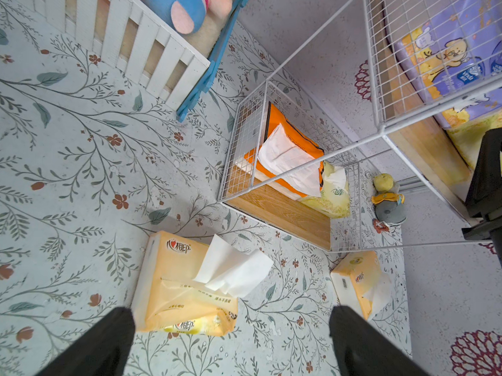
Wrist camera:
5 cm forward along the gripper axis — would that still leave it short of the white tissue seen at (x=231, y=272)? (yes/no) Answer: Yes
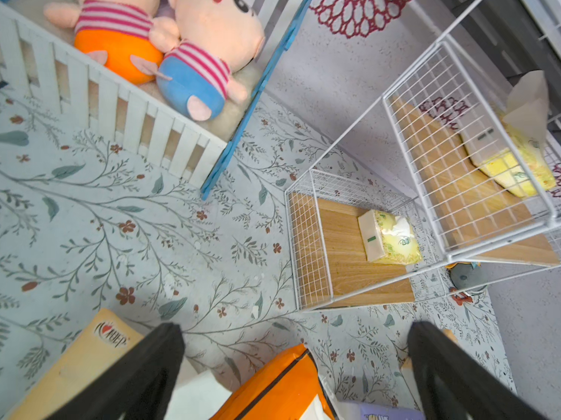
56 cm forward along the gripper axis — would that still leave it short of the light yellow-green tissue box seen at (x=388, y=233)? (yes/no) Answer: No
